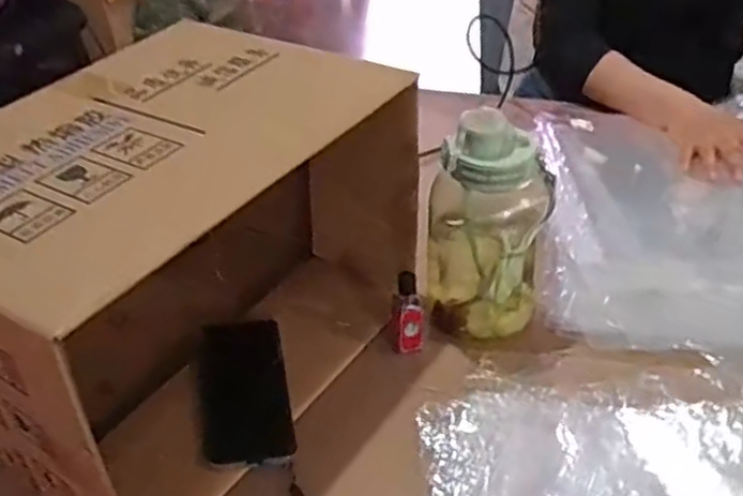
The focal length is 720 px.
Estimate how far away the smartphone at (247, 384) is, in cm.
66.9
